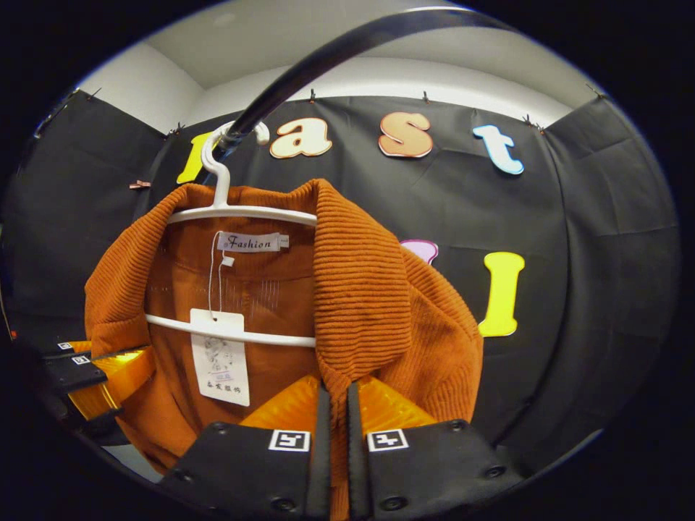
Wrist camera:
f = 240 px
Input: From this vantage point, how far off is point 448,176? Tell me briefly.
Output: Looking through the camera, point 448,176 is about 65.4 centimetres away.
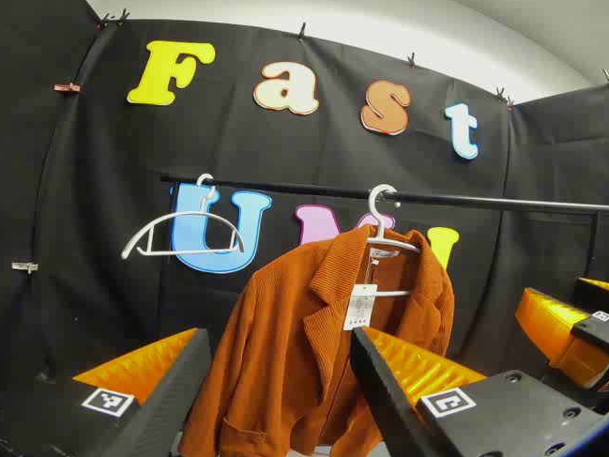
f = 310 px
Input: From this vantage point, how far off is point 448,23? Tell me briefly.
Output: Looking through the camera, point 448,23 is about 146.1 centimetres away.
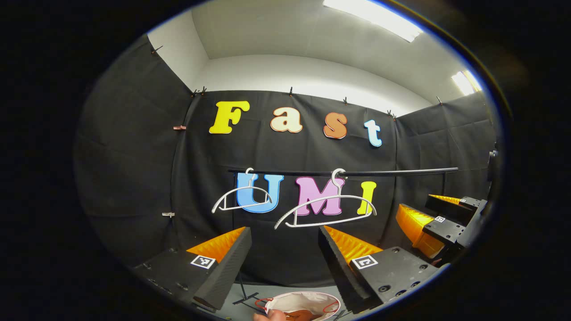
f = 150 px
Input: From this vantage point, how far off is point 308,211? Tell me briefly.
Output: Looking through the camera, point 308,211 is about 85.8 centimetres away.
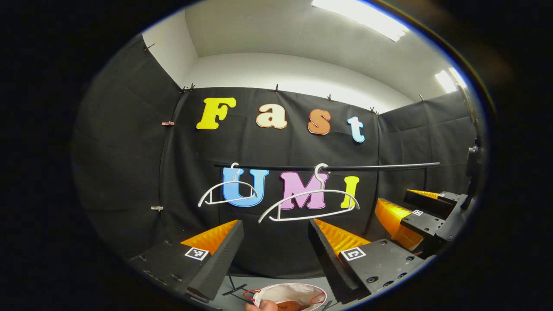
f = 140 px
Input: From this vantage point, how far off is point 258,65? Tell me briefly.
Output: Looking through the camera, point 258,65 is about 155.9 centimetres away.
